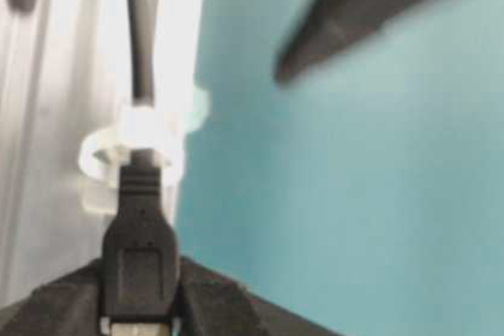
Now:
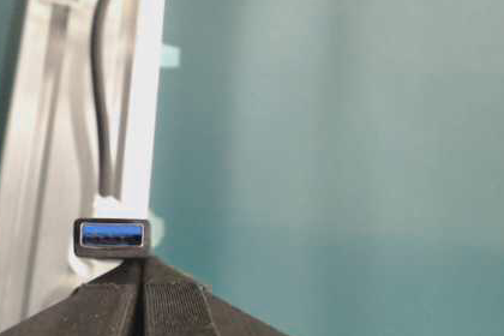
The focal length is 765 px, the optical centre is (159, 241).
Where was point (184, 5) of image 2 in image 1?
out of view
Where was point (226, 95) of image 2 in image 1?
out of view
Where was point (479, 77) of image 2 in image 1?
out of view
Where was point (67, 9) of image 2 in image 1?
out of view
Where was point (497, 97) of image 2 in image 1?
out of view
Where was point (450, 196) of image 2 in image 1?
out of view
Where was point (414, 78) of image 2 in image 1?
out of view
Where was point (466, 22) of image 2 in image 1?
out of view
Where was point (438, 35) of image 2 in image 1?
out of view
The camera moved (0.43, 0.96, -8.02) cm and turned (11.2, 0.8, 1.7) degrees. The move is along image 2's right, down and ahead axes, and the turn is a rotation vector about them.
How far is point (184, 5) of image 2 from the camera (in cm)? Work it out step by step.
Match in image 1: out of view, so can't triangulate
Depth ≈ 37.4 cm
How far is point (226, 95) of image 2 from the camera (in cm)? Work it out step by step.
Match in image 1: out of view, so can't triangulate
Depth ≈ 35.6 cm
